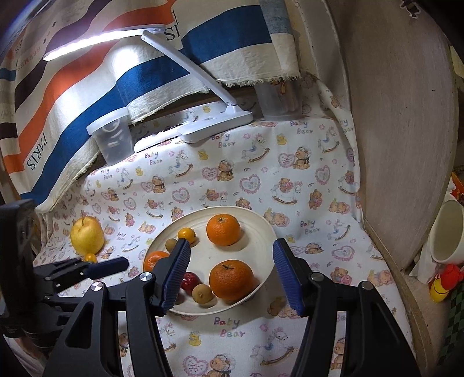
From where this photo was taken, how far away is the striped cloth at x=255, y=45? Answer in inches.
About 6.5 in.
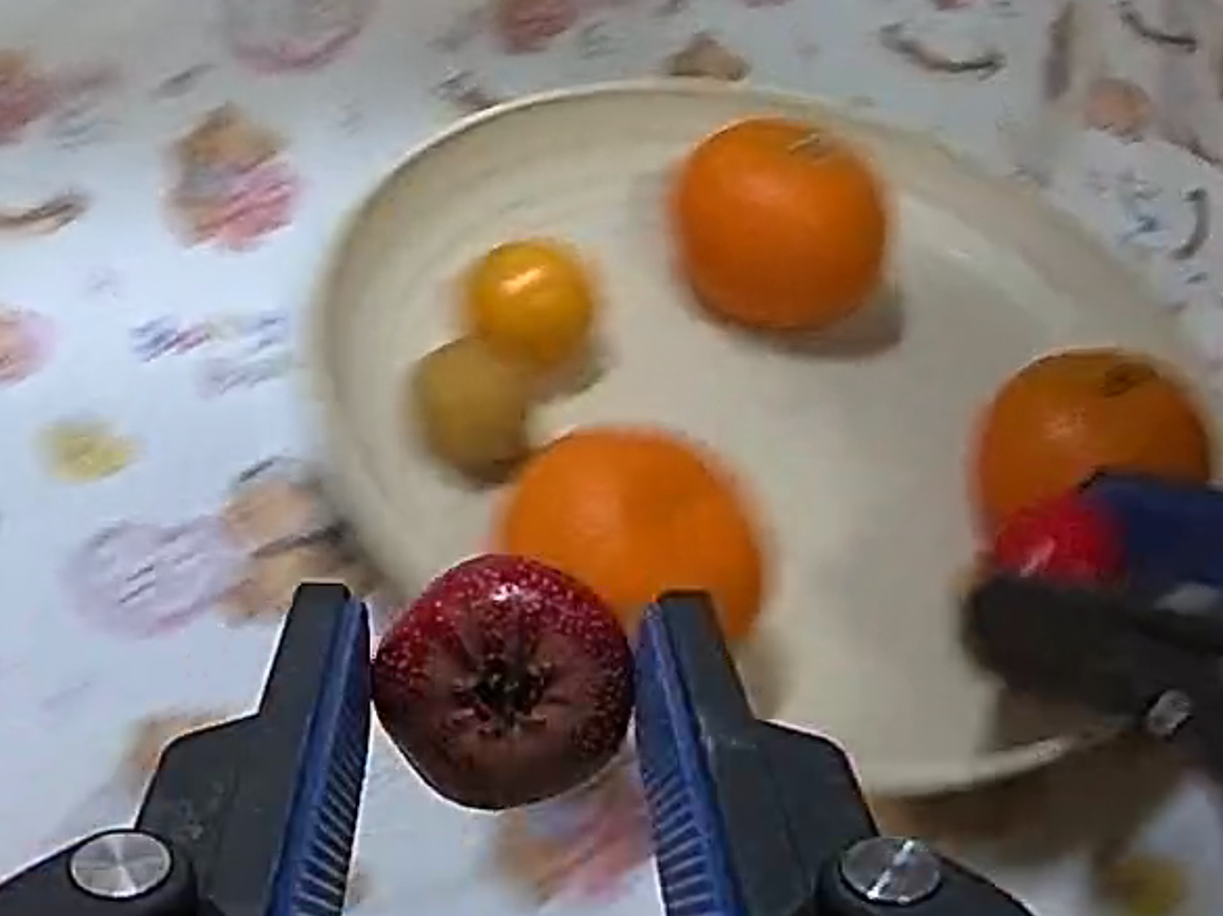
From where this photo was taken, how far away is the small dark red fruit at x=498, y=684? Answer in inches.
About 4.8 in.
